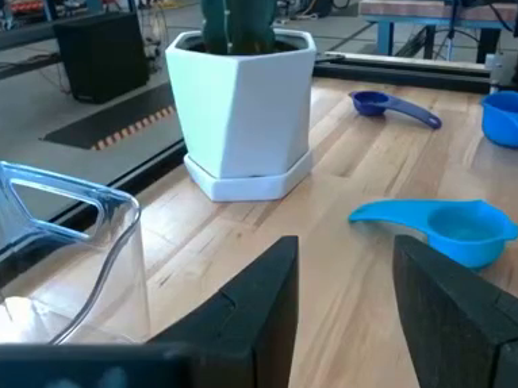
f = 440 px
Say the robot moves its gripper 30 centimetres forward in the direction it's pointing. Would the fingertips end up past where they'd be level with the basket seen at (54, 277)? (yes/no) Yes.
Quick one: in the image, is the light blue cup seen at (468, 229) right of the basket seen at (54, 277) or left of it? Right.
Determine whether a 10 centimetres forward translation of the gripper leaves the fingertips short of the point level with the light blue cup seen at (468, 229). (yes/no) Yes.
